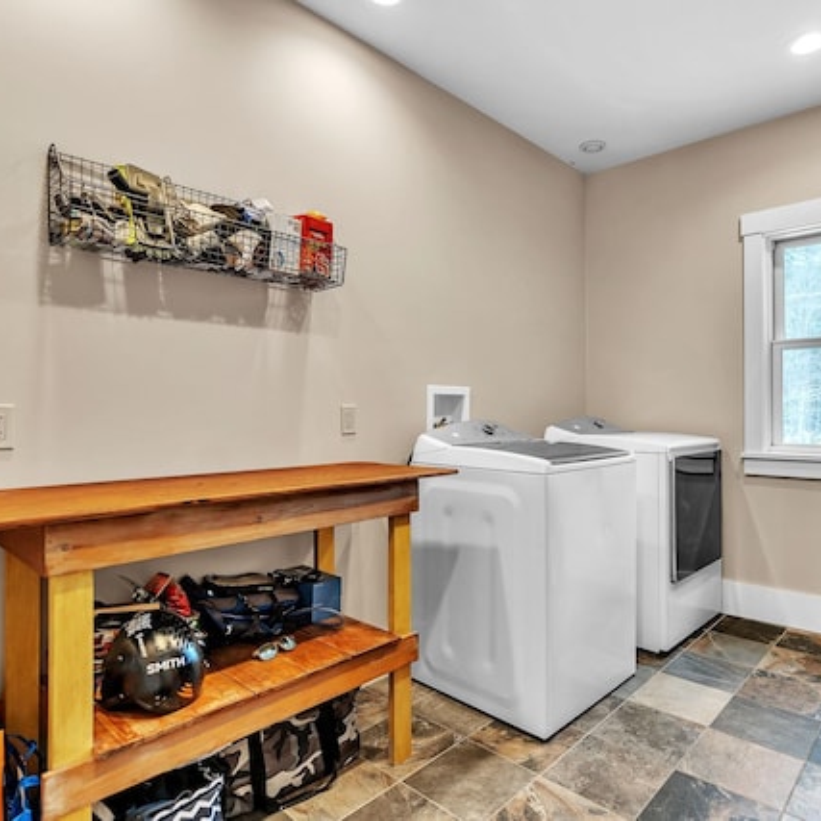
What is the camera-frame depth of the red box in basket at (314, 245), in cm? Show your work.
Edge pixels: (314, 211), (320, 278)
Actual size parallel to the image plane ≈ 22.6 cm
Size in the image = √((320 − 314)² + (278 − 211)²) = 67 px
Focal length ≈ 610 px
Depth = focal length × actual size ÷ size in the image = 610 × 22.6 ÷ 67 = 205.8 cm
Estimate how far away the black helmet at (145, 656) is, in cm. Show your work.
Edge pixels: (102, 661), (205, 661)
Actual size parallel to the image plane ≈ 23.8 cm
Size in the image = 205 − 102 = 103 px
Depth = focal length × actual size ÷ size in the image = 610 × 23.8 ÷ 103 = 141.0 cm
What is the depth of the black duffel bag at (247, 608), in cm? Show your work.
Edge pixels: (190, 604), (301, 599)
Actual size parallel to the image plane ≈ 33.0 cm
Size in the image = √((301 − 190)² + (604 − 599)²) = 111 px
Depth = focal length × actual size ÷ size in the image = 610 × 33.0 ÷ 111 = 181.4 cm
